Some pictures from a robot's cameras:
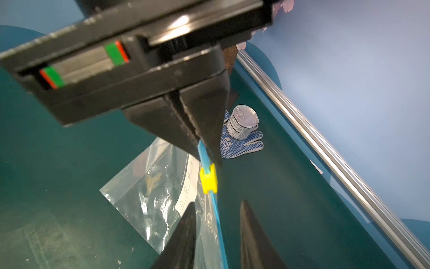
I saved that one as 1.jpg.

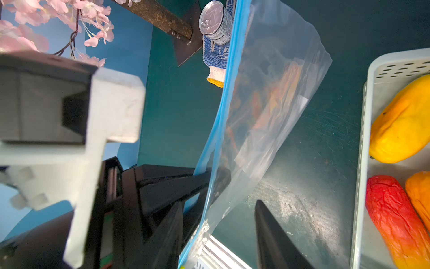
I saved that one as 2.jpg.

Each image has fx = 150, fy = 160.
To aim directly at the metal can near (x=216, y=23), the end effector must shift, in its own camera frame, up.
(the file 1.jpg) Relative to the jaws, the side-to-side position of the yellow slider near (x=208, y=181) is 5 mm to the left.
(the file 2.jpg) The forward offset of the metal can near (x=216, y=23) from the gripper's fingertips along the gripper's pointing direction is 362 mm.
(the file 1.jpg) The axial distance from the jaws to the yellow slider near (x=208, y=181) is 6 mm.
